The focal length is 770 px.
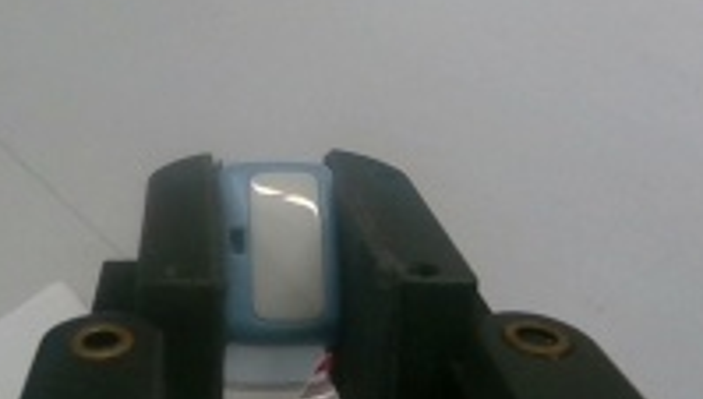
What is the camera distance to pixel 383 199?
0.092 meters

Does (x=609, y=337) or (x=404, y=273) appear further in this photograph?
(x=609, y=337)

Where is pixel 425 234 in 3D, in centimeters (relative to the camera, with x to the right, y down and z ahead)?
(0.7, 0.4, 8.5)

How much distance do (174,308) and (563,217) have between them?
21.1 cm

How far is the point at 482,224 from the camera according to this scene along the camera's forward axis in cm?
26.2

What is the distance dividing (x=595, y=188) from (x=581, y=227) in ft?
0.065

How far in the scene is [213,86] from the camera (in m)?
0.316

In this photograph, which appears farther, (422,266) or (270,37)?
(270,37)

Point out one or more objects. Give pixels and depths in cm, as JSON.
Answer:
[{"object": "light blue rounded case", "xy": [280, 259], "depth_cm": 9.0}]

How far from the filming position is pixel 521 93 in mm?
315

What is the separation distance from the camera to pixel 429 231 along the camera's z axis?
0.284ft

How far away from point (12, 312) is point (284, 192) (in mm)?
167

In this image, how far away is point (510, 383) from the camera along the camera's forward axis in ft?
0.225

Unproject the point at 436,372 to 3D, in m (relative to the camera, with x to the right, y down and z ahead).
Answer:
(0.008, 0.017, 0.079)

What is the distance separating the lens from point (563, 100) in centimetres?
31.2

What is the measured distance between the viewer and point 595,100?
31.3 cm

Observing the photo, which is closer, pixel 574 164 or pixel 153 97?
pixel 574 164

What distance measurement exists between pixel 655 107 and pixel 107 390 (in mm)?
286
